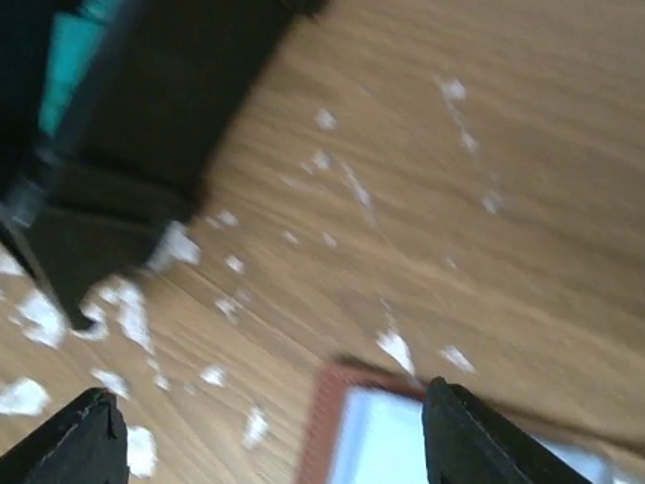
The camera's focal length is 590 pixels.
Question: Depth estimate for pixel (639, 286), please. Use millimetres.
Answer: 168 mm

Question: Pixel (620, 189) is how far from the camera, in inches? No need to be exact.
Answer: 7 in

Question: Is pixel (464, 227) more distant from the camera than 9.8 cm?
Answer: Yes

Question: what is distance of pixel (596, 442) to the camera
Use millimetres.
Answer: 168 mm

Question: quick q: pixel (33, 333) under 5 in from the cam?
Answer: No

